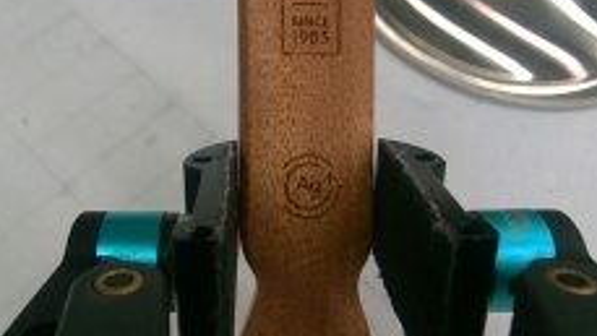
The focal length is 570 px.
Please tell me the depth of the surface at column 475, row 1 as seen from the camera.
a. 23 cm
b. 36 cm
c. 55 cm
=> a
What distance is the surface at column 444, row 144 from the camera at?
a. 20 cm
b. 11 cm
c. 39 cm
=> a
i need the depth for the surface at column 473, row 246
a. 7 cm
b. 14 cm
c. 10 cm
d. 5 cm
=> a
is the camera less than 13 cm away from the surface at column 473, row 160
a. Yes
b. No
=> b
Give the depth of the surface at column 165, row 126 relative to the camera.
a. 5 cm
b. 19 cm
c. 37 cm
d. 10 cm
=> b
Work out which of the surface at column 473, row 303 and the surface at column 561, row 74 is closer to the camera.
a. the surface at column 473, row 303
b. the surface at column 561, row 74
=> a
